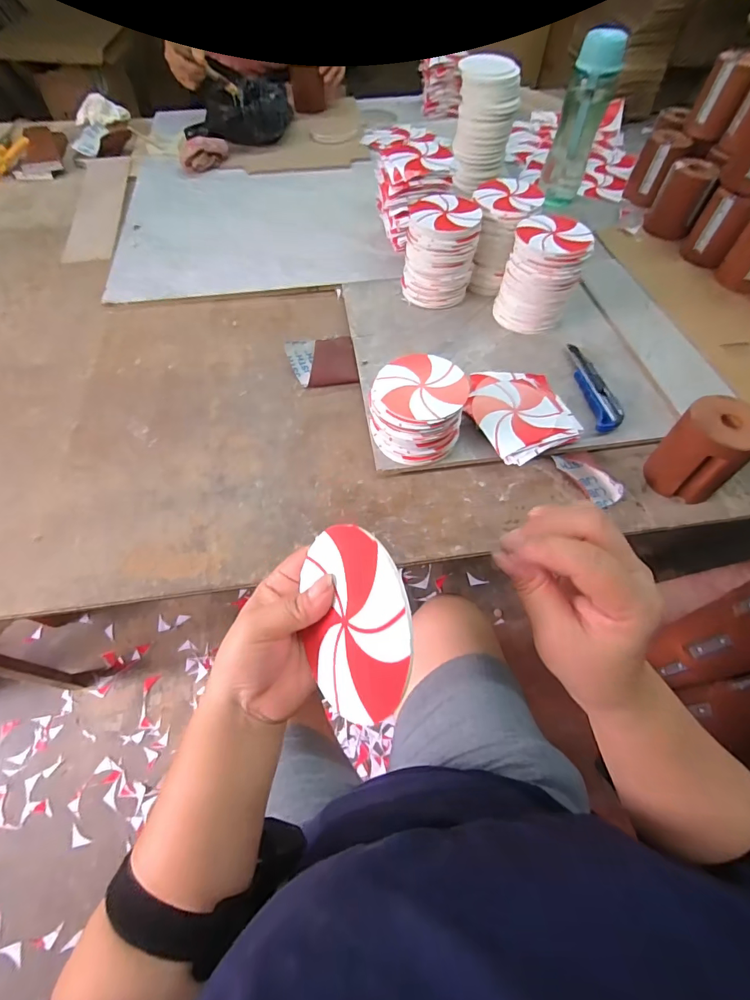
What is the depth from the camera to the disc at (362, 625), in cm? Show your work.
Opposite edges: (352, 525), (362, 726)
Physical size across the view ≈ 10.6 cm
Apparent size = √((362 − 352)² + (726 − 525)²) = 201 px
Focal length ≈ 430 px
Depth = focal length × physical size / apparent size = 430 × 10.6 / 201 = 22.7 cm
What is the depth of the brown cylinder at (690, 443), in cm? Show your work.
Opposite edges: (744, 402), (665, 497)
Physical size across the view ≈ 14.0 cm
Apparent size = √((744 − 665)² + (497 − 402)²) = 124 px
Depth = focal length × physical size / apparent size = 430 × 14.0 / 124 = 48.5 cm
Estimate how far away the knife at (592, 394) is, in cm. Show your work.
Opposite edges: (571, 344), (607, 433)
Physical size across the view ≈ 13.1 cm
Apparent size = √((607 − 571)² + (433 − 344)²) = 96 px
Depth = focal length × physical size / apparent size = 430 × 13.1 / 96 = 58.7 cm
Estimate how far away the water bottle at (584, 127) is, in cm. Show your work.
Opposite edges: (612, 24), (547, 206)
Physical size across the view ≈ 34.4 cm
Apparent size = √((612 − 547)² + (206 − 24)²) = 193 px
Depth = focal length × physical size / apparent size = 430 × 34.4 / 193 = 76.6 cm
